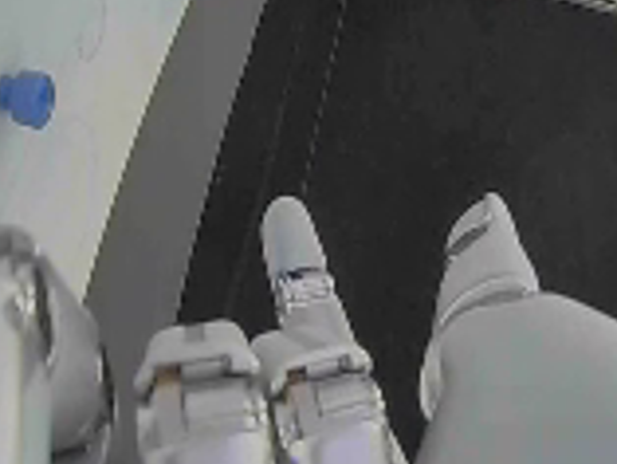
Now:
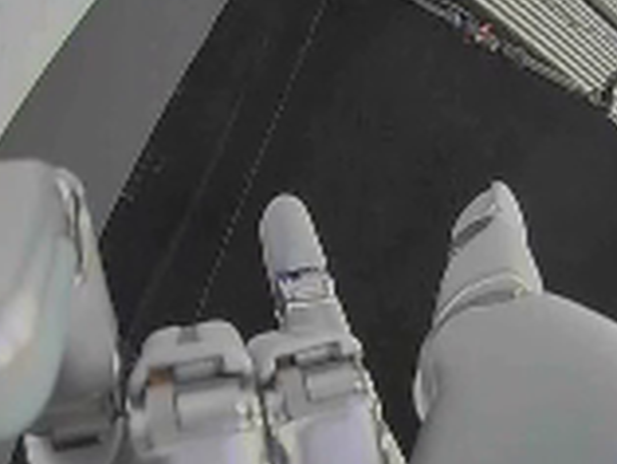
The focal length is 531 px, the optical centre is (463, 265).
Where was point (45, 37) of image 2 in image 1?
[124, 130]
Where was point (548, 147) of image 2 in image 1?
[591, 72]
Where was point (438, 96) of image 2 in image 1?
[477, 37]
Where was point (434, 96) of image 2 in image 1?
[473, 38]
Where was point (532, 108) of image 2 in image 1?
[571, 27]
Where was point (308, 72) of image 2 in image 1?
[348, 45]
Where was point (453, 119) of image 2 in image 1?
[496, 57]
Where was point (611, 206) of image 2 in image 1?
out of view
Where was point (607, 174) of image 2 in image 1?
out of view
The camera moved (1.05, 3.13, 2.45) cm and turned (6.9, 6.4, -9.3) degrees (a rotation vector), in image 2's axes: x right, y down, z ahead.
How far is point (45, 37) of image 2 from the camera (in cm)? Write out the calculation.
Same point in image 1: (124, 130)
Lens distortion: too large to triangulate
Depth by eye: about 20.4 cm
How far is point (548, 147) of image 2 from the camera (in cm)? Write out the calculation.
Same point in image 1: (591, 72)
Lens distortion: too large to triangulate
Depth by eye: about 113.2 cm
